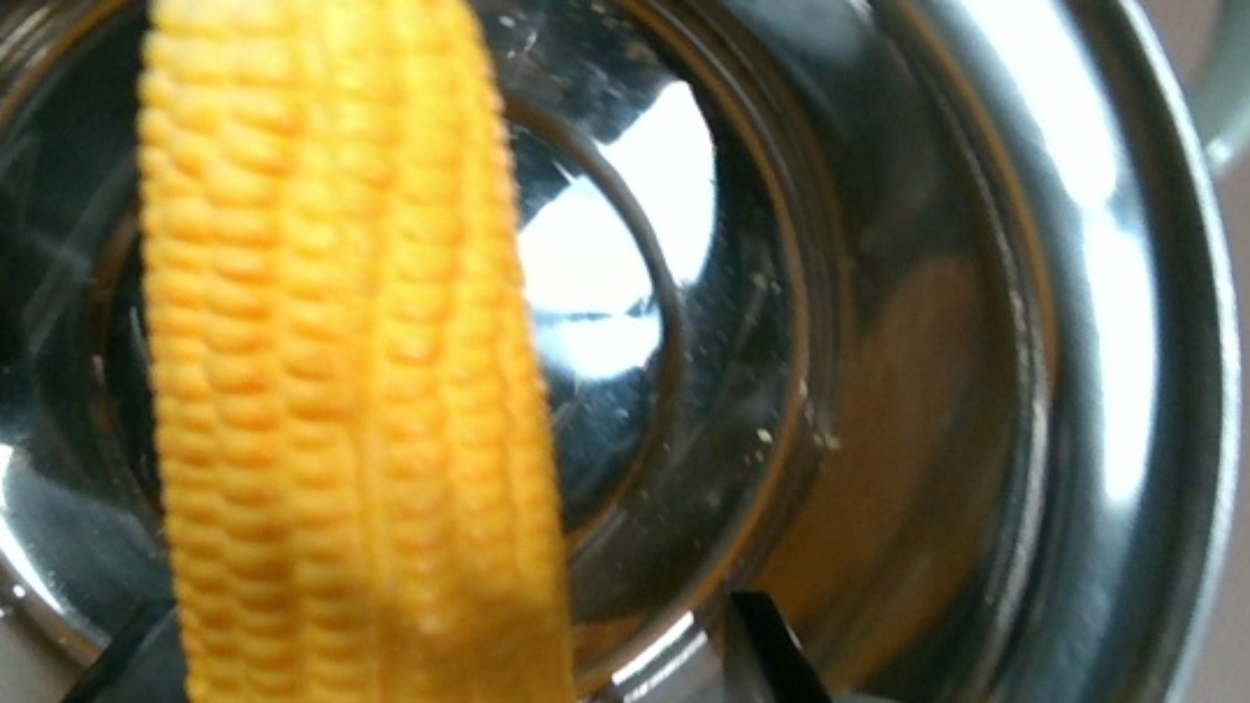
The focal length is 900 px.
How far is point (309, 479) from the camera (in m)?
0.111
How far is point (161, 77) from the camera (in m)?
0.109
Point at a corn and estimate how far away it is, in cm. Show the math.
Pixel: (358, 418)
Opposite edges: (148, 303), (517, 263)
Size in the image = sqrt((517 - 148)^2 + (303 - 263)^2) = 371 px
True size ≈ 4.8 cm
Distance = focal length * true size / size in the image = 900 * 4.8 / 371 = 11.6 cm
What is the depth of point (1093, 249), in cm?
13.0
